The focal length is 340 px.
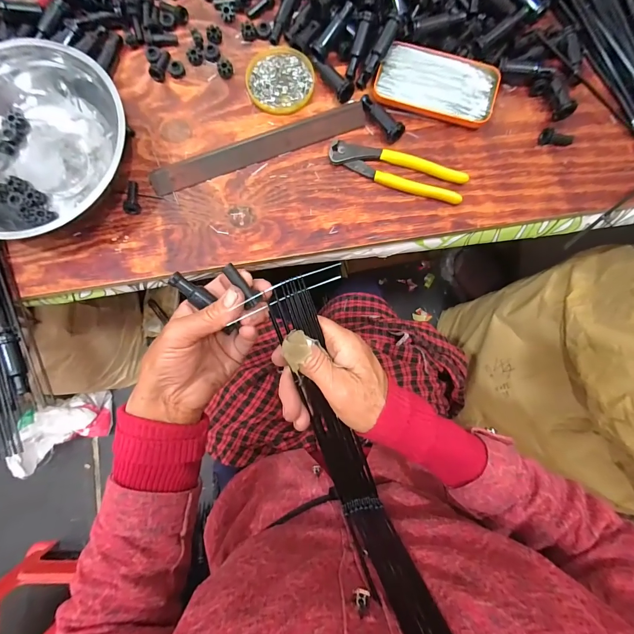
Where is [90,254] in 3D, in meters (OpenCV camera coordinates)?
(-0.269, -0.074, 0.401)

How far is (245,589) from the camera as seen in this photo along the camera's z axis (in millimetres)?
220

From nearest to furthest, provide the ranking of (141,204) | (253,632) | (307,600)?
(253,632) → (307,600) → (141,204)

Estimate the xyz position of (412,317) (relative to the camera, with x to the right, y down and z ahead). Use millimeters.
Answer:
(328, 1, 1163)

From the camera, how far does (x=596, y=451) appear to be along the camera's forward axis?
0.67 m

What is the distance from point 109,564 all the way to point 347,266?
100.8 cm

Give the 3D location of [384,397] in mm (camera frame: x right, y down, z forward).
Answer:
(53, 63, 264)

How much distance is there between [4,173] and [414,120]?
0.51 metres

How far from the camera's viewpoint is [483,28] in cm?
41.3

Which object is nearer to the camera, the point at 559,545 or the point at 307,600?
the point at 307,600

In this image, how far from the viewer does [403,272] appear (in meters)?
1.17

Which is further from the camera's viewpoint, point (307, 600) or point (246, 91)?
point (246, 91)

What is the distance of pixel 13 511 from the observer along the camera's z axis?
1.35 metres

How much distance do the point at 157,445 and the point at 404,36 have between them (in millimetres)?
522

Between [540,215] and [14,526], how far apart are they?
2019mm

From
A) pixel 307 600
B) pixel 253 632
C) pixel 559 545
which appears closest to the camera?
pixel 253 632

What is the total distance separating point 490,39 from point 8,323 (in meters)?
0.66

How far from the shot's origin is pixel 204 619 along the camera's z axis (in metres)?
0.20

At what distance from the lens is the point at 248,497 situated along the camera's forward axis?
45.4cm

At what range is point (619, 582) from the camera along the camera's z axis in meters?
0.23

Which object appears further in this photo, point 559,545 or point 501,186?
point 501,186

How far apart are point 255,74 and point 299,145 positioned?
113 millimetres

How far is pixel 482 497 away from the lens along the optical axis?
0.29m
